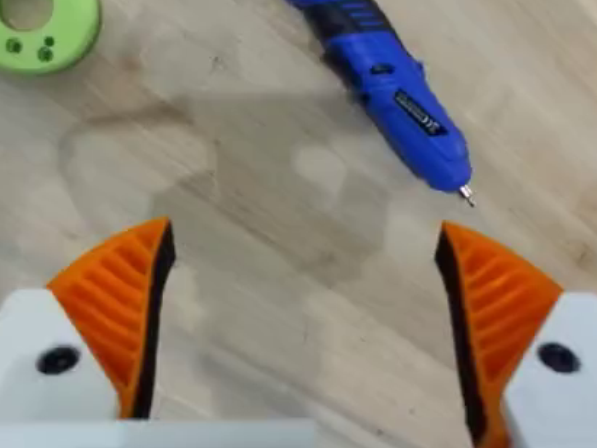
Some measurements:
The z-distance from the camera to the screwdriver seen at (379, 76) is 34.2 cm.
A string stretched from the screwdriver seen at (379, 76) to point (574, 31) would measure 20.6 cm.
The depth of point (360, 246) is 44.0 cm.
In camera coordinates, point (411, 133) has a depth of 35.3 cm.
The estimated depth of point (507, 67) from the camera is 42.7 cm.
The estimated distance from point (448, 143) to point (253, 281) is 18.3 cm.
